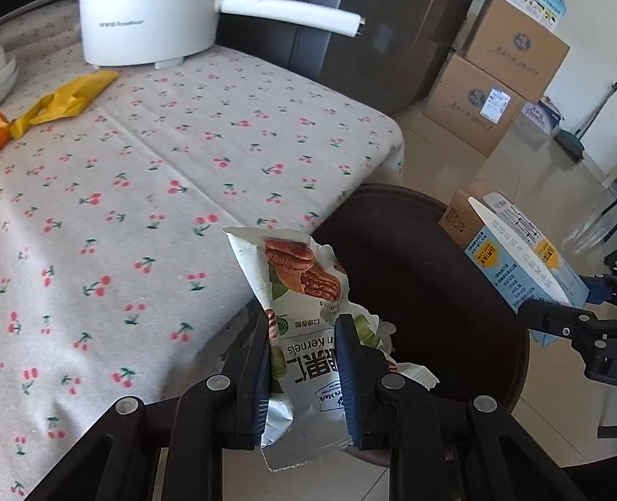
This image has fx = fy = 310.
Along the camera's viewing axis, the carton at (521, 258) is 15.0 centimeters out.
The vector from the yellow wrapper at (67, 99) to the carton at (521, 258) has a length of 42.4 centimeters.
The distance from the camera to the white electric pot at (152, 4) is 24.6 centimeters.
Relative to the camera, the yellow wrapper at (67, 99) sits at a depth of 22.0 centimeters.
